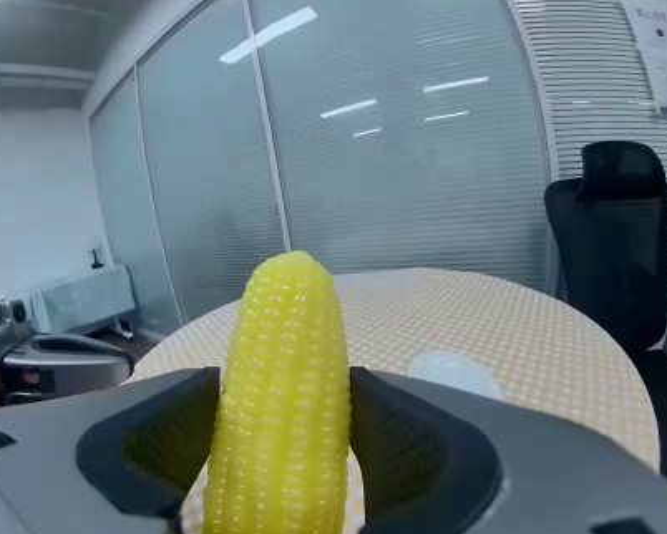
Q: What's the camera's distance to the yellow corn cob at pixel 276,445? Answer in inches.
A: ~3.2 inches
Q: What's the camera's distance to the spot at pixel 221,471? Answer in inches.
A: ~3.1 inches
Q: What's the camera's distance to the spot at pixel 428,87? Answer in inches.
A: ~30.6 inches
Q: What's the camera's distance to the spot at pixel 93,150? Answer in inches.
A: ~63.7 inches
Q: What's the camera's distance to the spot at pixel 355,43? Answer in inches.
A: ~31.2 inches
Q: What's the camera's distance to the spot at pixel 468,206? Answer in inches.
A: ~34.3 inches
